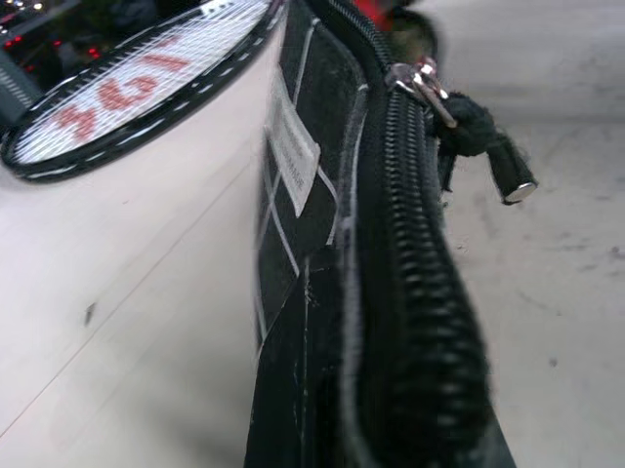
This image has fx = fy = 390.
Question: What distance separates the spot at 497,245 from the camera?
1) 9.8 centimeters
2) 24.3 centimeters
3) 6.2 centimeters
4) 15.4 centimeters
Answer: 4)

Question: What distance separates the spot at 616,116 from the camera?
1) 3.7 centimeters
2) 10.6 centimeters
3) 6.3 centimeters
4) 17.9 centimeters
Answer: 4)

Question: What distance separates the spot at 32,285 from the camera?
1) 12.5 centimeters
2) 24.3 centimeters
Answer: 2)

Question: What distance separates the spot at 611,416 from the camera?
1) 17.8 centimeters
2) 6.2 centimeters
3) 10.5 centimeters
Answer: 3)

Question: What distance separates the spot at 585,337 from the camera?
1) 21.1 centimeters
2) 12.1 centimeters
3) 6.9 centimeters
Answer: 2)

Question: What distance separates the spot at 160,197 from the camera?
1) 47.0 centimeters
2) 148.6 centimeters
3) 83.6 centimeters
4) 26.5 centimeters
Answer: 4)

